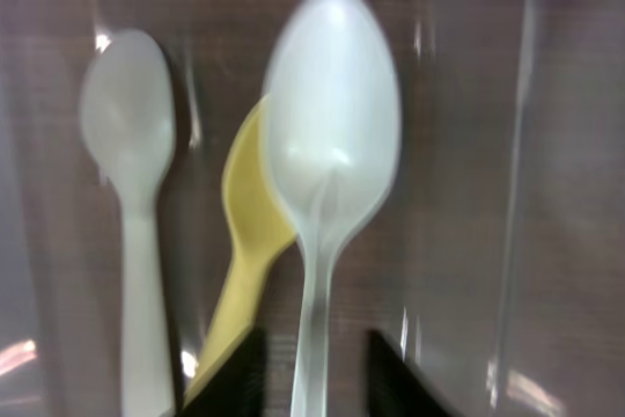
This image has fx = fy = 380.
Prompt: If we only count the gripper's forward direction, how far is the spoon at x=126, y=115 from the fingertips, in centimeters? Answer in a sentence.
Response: To be level with the spoon at x=126, y=115, the gripper must still advance 5.8 cm.

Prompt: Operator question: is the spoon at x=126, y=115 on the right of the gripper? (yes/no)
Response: No

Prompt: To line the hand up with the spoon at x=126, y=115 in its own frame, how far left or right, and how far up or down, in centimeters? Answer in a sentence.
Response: Aligning the claw with the spoon at x=126, y=115 in the end effector's frame takes 6.5 cm left and 4.6 cm up.

